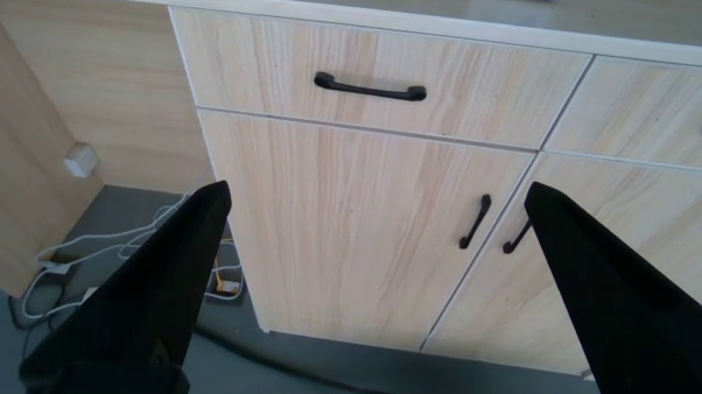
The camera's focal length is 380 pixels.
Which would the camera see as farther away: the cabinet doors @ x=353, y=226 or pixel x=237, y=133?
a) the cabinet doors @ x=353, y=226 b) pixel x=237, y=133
a)
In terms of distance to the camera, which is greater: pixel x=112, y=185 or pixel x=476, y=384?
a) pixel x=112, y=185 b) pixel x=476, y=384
a)
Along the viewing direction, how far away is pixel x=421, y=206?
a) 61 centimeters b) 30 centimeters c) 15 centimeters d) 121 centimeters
a)
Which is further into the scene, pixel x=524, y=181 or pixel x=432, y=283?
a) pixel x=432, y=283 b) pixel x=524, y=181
a)
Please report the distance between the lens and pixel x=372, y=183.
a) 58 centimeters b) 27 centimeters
a)
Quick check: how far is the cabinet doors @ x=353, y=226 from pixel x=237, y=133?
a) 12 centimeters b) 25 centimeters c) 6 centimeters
b)
